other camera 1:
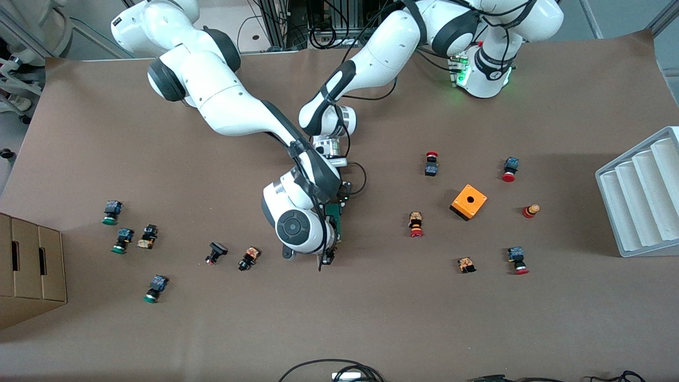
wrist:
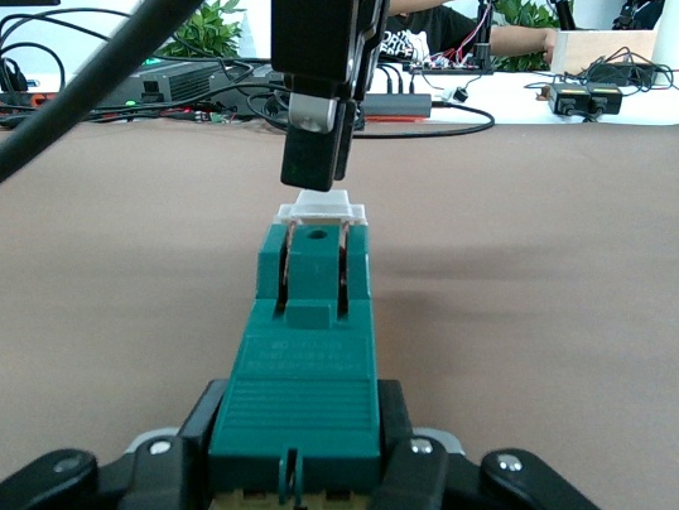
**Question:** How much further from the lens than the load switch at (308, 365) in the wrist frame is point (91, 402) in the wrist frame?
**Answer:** 3.3 cm

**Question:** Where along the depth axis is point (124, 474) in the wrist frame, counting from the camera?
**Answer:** 11.5 cm

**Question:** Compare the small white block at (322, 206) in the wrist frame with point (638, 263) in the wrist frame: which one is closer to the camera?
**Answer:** The small white block at (322, 206) in the wrist frame

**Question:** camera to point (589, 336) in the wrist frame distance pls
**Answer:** 21.0 cm

